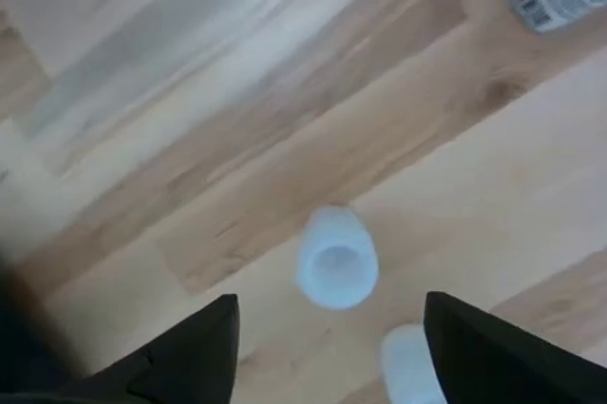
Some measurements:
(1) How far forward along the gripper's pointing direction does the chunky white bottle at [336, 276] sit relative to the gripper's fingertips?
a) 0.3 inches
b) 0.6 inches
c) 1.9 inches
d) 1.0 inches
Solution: c
